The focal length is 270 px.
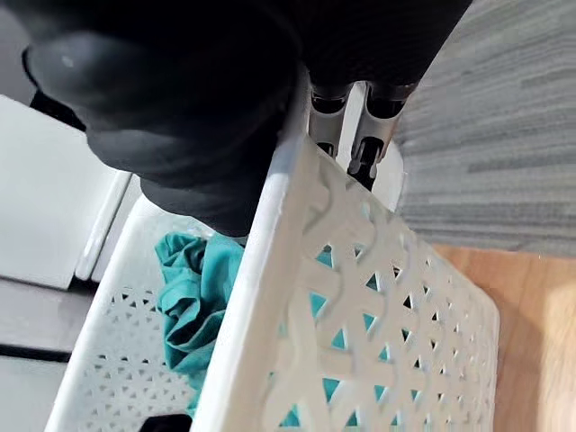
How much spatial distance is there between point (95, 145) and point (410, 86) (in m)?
0.084

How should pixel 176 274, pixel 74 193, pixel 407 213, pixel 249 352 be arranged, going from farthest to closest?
pixel 407 213, pixel 74 193, pixel 176 274, pixel 249 352

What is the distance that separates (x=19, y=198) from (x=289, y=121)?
460 mm

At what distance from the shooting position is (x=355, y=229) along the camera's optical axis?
8.0 centimetres

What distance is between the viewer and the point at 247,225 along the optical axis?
3.28 inches

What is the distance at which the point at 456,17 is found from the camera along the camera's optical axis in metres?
0.061

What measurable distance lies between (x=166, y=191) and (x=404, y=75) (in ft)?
0.225

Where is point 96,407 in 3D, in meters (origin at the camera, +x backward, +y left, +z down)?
(-0.211, 0.142, 0.143)

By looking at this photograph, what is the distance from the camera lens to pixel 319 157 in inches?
2.82

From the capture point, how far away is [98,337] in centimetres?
21.5

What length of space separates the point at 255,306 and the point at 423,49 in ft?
0.230

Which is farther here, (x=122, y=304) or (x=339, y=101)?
(x=122, y=304)

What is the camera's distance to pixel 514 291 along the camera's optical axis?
12.0 centimetres

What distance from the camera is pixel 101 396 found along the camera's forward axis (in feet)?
0.700

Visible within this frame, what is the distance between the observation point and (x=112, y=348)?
0.720ft

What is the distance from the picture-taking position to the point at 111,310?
0.722ft

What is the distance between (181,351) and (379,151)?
182mm

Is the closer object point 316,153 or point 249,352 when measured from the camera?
point 249,352

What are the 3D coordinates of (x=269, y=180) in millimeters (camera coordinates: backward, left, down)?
(-62, 2, -10)

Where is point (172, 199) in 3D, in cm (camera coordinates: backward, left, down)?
(-6.9, 2.7, -0.6)

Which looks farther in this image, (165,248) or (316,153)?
(165,248)

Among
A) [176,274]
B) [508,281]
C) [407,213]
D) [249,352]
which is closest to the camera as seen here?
[249,352]
